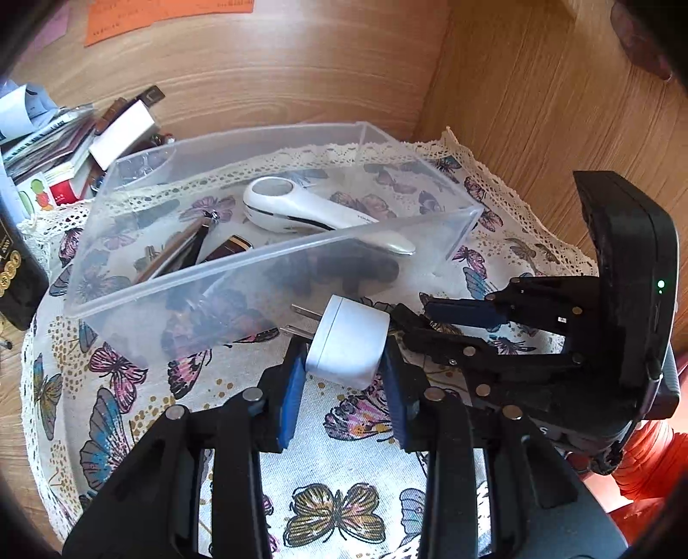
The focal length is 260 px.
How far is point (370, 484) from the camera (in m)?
0.110
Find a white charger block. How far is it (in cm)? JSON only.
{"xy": [347, 346], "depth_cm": 10.4}
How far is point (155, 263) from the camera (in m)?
0.152
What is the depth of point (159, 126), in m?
0.216
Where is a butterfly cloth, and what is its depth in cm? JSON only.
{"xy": [342, 493], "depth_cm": 10.5}
